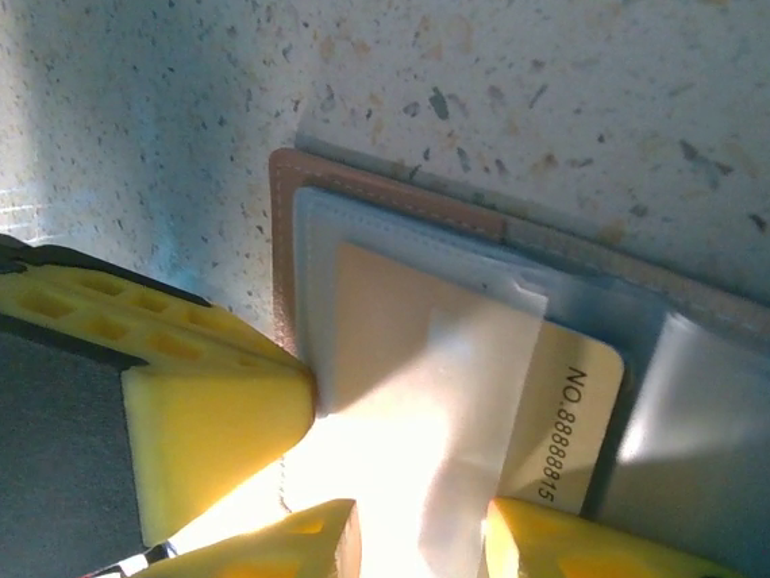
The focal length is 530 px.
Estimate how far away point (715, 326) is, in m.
0.062
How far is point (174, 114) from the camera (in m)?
0.140
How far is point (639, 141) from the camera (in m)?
0.065
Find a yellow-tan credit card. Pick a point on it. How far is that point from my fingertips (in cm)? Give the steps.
Where the fingertips would meet: pixel (425, 524), depth: about 9.3 cm
Yellow-tan credit card: pixel (568, 417), depth: about 7.6 cm
Forward = object depth - fingertip depth = 7.6 - 9.3 = -1.7 cm
Right of the fingertips: about 2.0 cm
Down from the fingertips: about -2.2 cm
Total distance = sqrt(forward^2 + right^2 + down^2) = sqrt((-1.7)^2 + 2.0^2 + (-2.2)^2) = 3.4 cm
